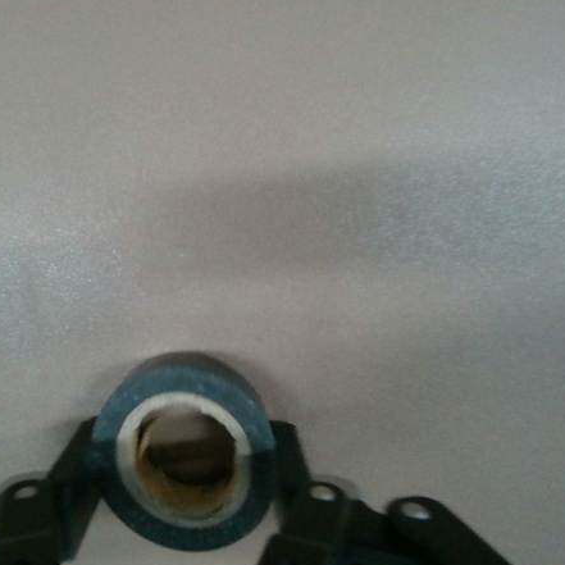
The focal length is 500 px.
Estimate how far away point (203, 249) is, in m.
0.15
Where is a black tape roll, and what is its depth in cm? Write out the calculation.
Location: (201, 514)
Opposite edges: (100, 486), (267, 421)
Size in the image = sqrt((267 - 100)^2 + (486 - 421)^2) = 179 px
Actual size ≈ 4.9 cm
Depth = focal length * actual size / size in the image = 500 * 4.9 / 179 = 13.7 cm
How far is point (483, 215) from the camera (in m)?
0.14
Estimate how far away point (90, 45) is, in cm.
14.3
